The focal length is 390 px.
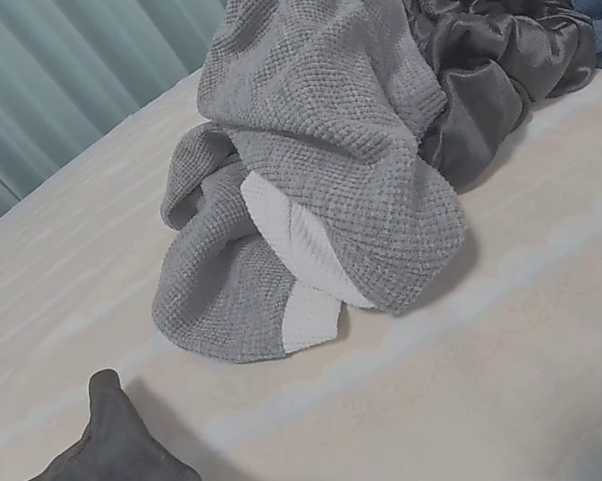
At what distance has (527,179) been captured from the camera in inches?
7.90

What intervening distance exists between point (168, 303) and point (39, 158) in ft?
4.558

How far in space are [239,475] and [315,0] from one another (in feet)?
0.739

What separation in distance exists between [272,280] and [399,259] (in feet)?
0.231

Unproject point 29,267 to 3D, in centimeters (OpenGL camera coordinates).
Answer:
(-37.5, -2.7, -46.4)

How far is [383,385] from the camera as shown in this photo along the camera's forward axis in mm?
146

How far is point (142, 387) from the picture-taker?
19.0 cm

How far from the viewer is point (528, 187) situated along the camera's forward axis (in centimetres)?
19.6

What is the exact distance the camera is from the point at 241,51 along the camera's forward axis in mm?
238

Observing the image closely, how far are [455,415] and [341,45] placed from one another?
0.516 feet

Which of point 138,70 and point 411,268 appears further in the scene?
point 138,70

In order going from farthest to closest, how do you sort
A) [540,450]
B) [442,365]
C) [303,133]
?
1. [303,133]
2. [442,365]
3. [540,450]

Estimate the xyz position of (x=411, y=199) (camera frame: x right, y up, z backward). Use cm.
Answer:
(4.0, 1.5, -14.8)

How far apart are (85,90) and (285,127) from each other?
1.315 metres

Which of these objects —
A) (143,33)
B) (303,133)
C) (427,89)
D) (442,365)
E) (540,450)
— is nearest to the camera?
(540,450)

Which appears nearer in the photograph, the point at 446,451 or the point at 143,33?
the point at 446,451

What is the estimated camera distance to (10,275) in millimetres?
485

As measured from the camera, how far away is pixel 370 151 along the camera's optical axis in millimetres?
155

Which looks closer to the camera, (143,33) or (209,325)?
(209,325)

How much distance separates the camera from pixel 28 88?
1.117 meters

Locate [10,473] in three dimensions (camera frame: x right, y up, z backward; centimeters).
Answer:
(-17.6, -14.3, -17.2)

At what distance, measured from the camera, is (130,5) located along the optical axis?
3.621 ft

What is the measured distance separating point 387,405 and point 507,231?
98mm
